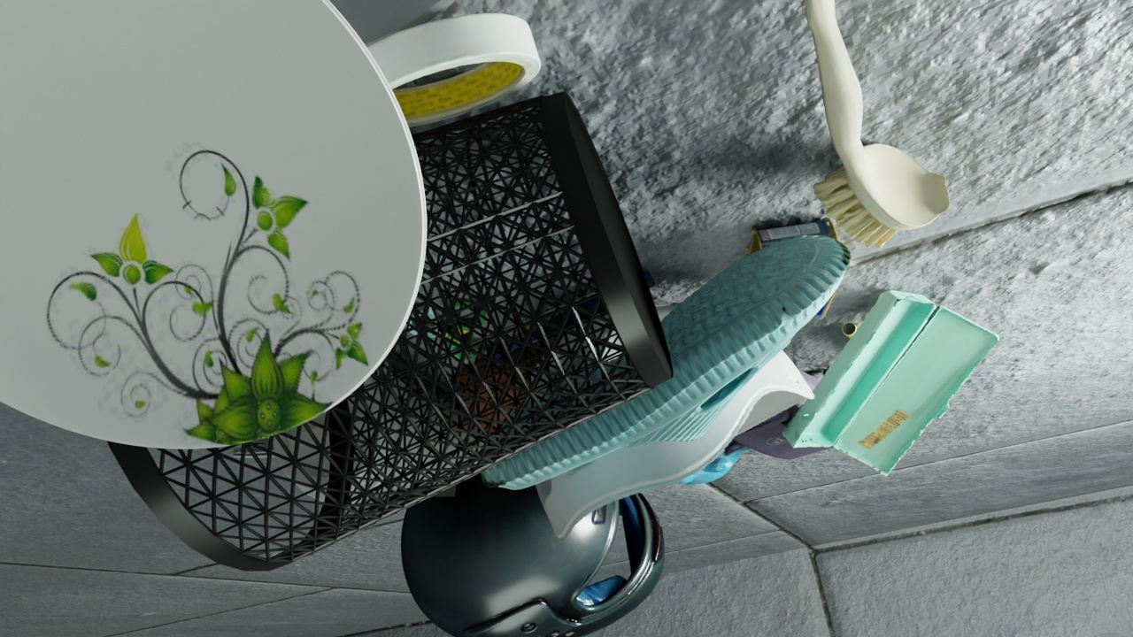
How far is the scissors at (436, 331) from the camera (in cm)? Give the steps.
Opposite edges: (407, 325), (476, 359)
Physical size across the view ≈ 6.8 cm
Size in the image = sqrt((476 - 407)^2 + (359 - 325)^2) = 77 px
Focal length ≈ 810 px
Distance = focal length * physical size / size in the image = 810 * 6.8 / 77 = 71.5 cm
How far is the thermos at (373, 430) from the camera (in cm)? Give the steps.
Opposite edges: (310, 496), (504, 364)
Physical size across the view ≈ 22.4 cm
Size in the image = sqrt((504 - 310)^2 + (496 - 364)^2) = 235 px
Distance = focal length * physical size / size in the image = 810 * 22.4 / 235 = 77.2 cm
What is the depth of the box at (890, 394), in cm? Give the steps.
Opposite edges: (783, 434), (997, 338)
Physical size across the view ≈ 23.2 cm
Size in the image = sqrt((997 - 783)^2 + (434 - 338)^2) = 235 px
Distance = focal length * physical size / size in the image = 810 * 23.2 / 235 = 80.0 cm
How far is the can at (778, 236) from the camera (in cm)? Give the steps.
Opposite edges: (819, 218), (820, 319)
Physical size across the view ≈ 7.9 cm
Size in the image = sqrt((820 - 819)^2 + (319 - 218)^2) = 101 px
Distance = focal length * physical size / size in the image = 810 * 7.9 / 101 = 63.4 cm
